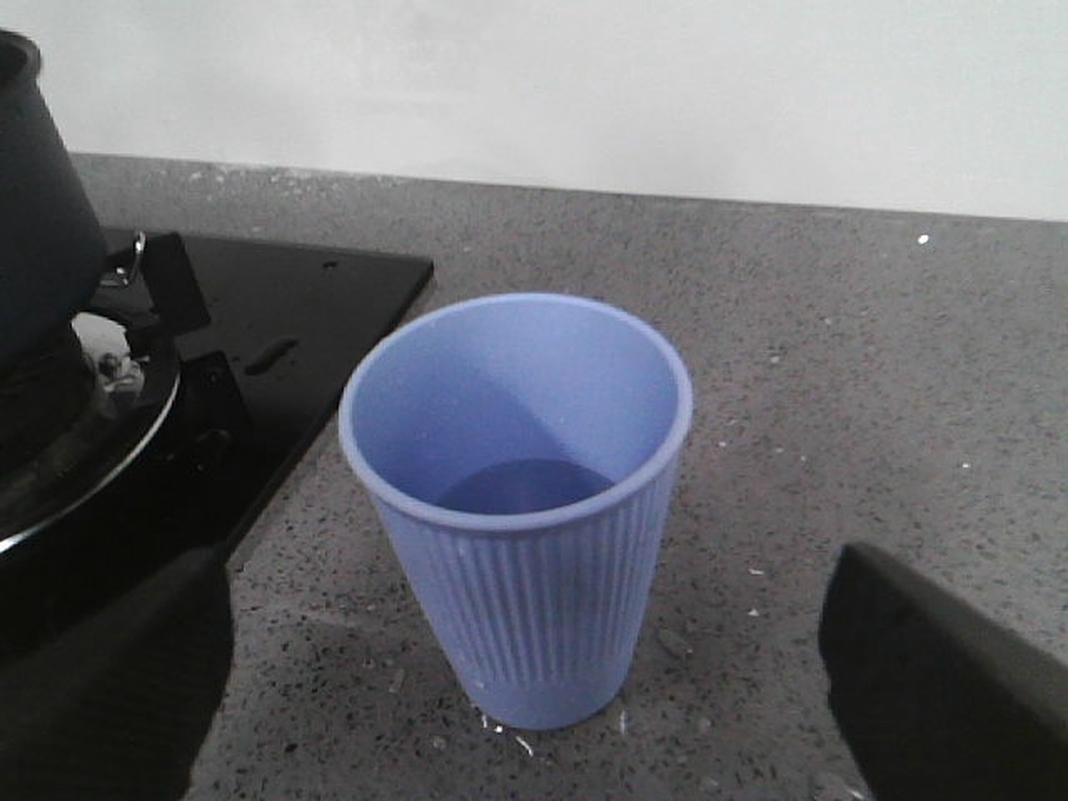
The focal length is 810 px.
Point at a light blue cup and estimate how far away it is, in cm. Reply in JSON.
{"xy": [518, 424], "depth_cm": 23.7}
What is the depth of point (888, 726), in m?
0.101
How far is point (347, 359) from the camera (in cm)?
37.0
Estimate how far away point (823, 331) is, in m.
0.371
